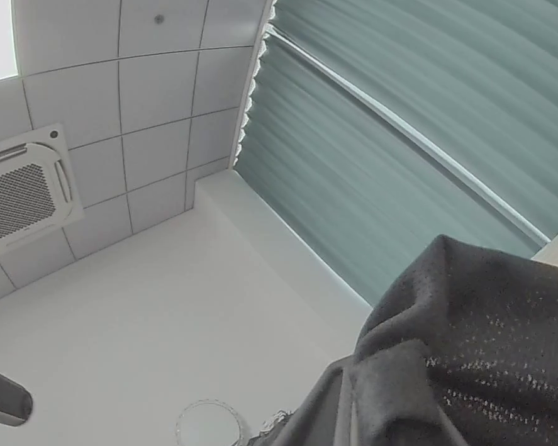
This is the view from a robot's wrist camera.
Measured from the camera, pixel x=407, y=141 is 1.93 m away.
The image puts pixel x=194, y=26 at a depth of 2.09 m.
Out of pixel x=302, y=145 and pixel x=193, y=199, the one further from the camera is pixel x=193, y=199.
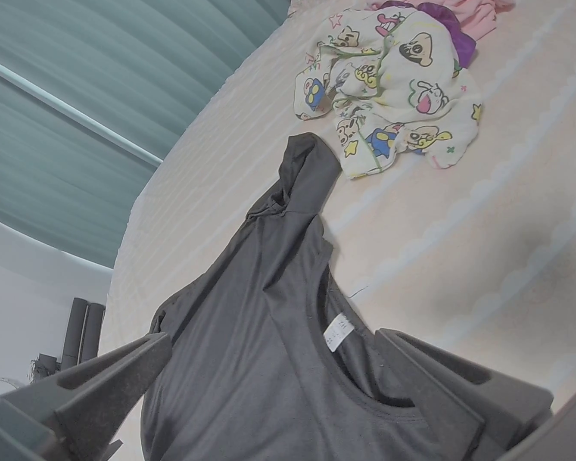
Measured from the camera, pixel x=419, y=100 is 0.19 m away.
The image puts pixel x=141, y=70 at a depth of 1.00 m.
Out of pixel x=76, y=171 and pixel x=122, y=235, the one further from the camera is pixel x=122, y=235.
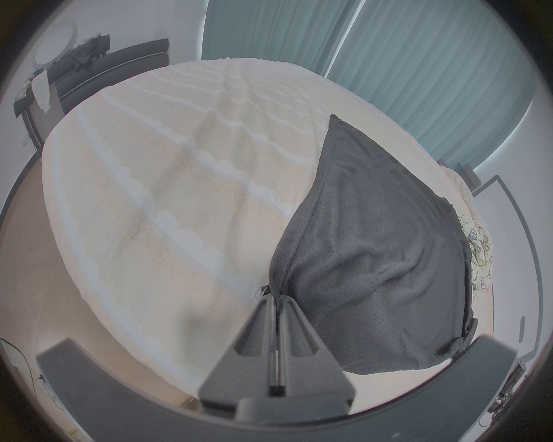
Measured from the camera, pixel x=201, y=290 is 0.09 m away.
The image puts pixel x=212, y=257 at a depth of 0.10 m.
Out of pixel x=156, y=326 and pixel x=340, y=100, the one further from the camera is pixel x=340, y=100.
